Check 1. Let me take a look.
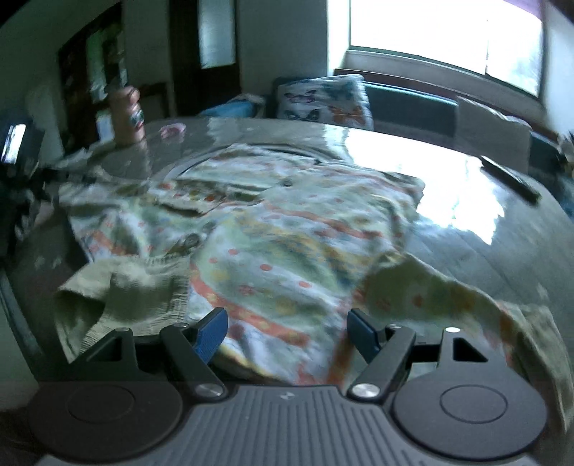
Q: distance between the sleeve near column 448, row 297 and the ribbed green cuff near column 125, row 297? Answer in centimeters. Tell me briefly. I'd say 24.2 centimeters.
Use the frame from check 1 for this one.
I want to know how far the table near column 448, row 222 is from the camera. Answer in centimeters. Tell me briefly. Depth: 27.6 centimeters.
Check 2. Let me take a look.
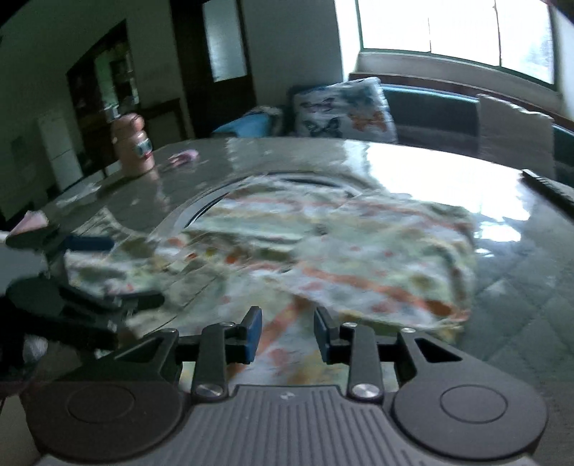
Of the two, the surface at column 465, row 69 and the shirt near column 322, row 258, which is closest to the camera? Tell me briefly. I'd say the shirt near column 322, row 258.
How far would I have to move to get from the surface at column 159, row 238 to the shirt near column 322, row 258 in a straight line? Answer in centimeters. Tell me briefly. My estimate is 19.0 centimeters.
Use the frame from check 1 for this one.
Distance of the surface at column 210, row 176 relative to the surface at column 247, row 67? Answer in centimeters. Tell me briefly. 209.0 centimeters
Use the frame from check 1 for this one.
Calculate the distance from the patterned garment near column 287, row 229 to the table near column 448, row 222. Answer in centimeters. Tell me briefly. Just about 19.4 centimeters.
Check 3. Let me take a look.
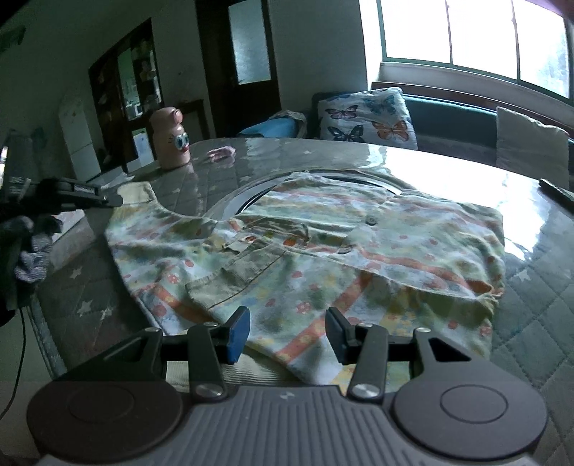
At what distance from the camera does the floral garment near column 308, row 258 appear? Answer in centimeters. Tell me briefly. 23.5 centimeters from the camera.
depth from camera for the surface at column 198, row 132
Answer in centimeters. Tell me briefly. I'd say 266.0 centimeters.
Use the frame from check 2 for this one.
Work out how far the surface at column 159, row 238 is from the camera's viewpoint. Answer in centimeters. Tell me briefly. It's 29.0 centimeters away.
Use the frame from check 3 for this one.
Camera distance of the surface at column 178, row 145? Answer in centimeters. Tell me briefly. It's roughly 56.8 centimeters from the lens.
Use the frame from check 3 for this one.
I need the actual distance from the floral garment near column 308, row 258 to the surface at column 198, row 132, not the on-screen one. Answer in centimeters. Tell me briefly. 293.2 centimeters
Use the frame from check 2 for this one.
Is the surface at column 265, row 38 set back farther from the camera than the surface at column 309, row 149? yes
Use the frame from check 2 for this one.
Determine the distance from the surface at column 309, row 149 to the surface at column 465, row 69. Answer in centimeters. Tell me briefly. About 226.4 centimeters, straight-line.
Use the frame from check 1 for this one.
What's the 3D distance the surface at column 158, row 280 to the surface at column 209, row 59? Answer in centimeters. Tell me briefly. Somewhere around 295.3 centimeters.
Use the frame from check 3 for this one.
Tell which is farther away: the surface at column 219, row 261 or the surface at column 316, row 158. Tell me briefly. the surface at column 316, row 158
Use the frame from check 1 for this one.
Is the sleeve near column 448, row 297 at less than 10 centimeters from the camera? no
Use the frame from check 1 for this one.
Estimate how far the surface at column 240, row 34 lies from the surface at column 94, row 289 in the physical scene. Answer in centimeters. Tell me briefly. Just about 240.8 centimeters.
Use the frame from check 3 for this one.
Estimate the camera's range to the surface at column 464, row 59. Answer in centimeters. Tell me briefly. Its depth is about 157.4 centimeters.
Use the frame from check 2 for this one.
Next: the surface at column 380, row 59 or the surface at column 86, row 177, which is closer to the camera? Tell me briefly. That would be the surface at column 380, row 59.
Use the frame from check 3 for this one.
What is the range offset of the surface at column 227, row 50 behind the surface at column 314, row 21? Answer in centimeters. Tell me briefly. That's about 71.1 centimeters.
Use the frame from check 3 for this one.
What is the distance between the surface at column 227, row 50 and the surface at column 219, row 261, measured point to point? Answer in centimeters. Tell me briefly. 293.1 centimeters or so.
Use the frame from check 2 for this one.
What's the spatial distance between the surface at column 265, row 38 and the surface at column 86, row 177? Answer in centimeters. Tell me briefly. Somewhere around 359.6 centimeters.
